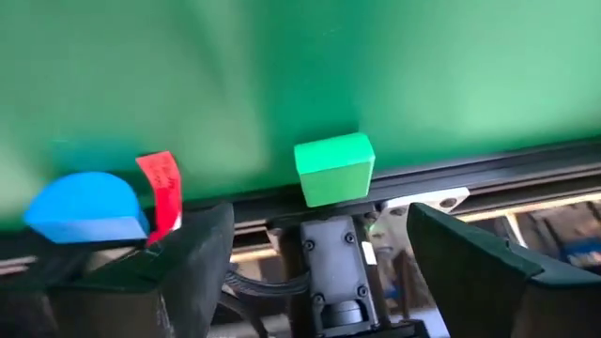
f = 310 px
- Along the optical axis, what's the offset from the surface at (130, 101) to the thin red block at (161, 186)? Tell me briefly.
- Depth difference is 3.6 cm.
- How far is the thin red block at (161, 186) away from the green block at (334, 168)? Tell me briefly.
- Looks like 8.2 cm.
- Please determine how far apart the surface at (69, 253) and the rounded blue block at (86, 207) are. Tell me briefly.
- That's roughly 5.3 cm.
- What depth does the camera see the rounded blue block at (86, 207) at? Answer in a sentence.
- The camera is 13.0 cm from the rounded blue block at (86, 207).
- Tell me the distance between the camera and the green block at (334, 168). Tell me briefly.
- 13.8 cm, roughly.
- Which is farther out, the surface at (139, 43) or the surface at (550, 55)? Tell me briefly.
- It would be the surface at (550, 55).
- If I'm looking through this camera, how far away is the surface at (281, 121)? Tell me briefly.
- Maybe 13.3 cm.
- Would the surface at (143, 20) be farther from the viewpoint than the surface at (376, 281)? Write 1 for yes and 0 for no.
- 0
